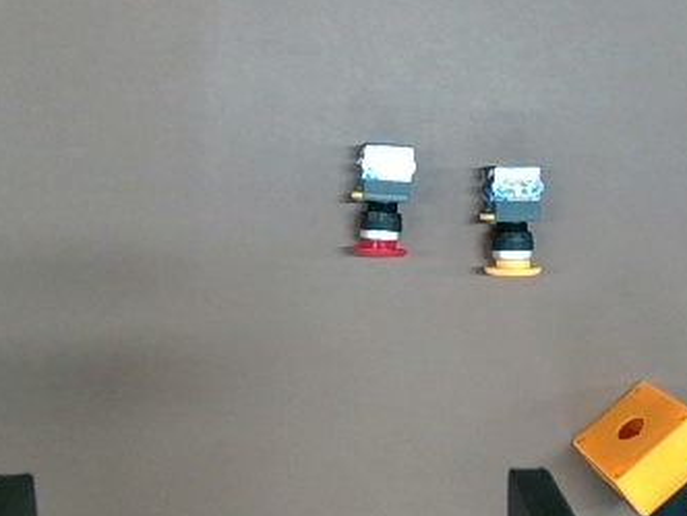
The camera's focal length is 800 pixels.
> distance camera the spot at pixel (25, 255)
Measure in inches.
About 22 in from the camera.
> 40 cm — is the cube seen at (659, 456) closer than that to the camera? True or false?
false
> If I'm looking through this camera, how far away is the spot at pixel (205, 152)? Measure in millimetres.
552 mm or so.
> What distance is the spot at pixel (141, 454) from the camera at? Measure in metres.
Depth: 0.58 m.
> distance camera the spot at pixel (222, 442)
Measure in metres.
0.58 m, roughly.
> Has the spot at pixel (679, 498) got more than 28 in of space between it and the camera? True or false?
false
